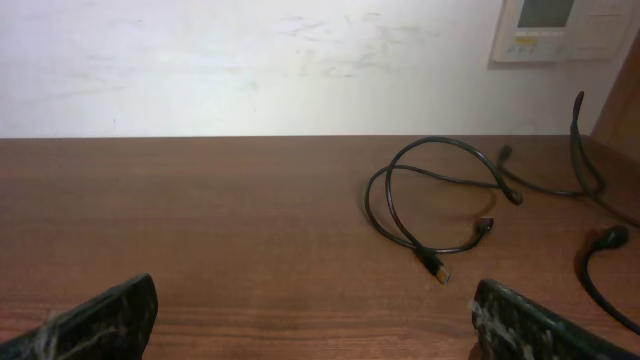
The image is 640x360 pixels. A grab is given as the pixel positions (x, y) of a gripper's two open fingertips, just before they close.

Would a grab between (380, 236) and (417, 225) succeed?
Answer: Yes

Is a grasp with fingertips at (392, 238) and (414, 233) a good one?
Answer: Yes

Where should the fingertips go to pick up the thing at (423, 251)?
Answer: [[393, 240], [417, 234]]

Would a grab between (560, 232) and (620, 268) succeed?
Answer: No

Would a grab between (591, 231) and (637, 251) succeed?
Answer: Yes

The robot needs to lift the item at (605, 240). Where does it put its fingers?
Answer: [[592, 232], [633, 253]]

